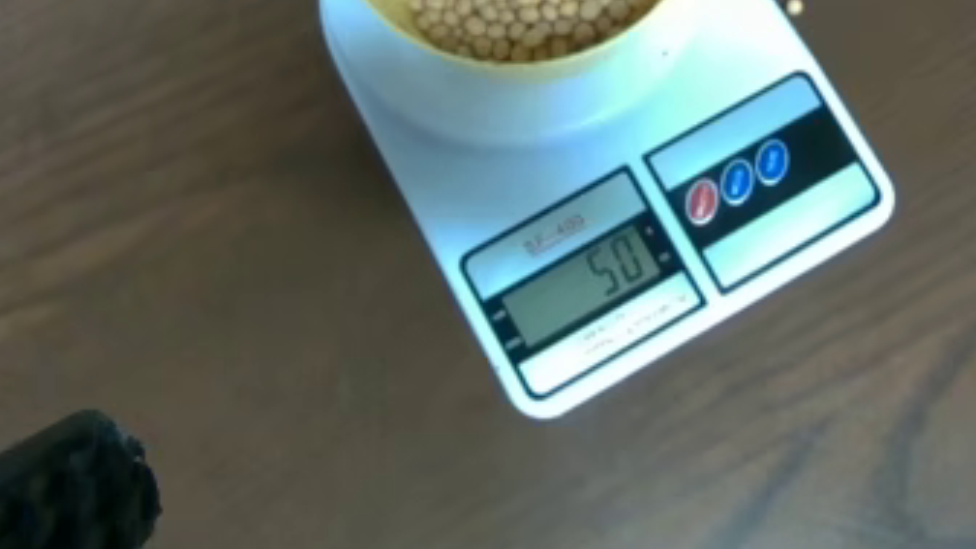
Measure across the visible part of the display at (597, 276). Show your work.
Real size ≈ 5.2 cm
Edges: (514, 323), (648, 248)
Apparent size = √((648 − 514)² + (323 − 248)²) = 154 px
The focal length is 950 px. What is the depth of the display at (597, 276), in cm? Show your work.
Depth = focal length × real size / apparent size = 950 × 5.2 / 154 = 32.1 cm
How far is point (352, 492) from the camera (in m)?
0.32
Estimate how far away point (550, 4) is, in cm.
31.9
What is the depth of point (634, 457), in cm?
32.1
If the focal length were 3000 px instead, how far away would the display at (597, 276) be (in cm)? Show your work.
Depth = focal length × real size / apparent size = 3000 × 5.2 / 154 = 101.3 cm
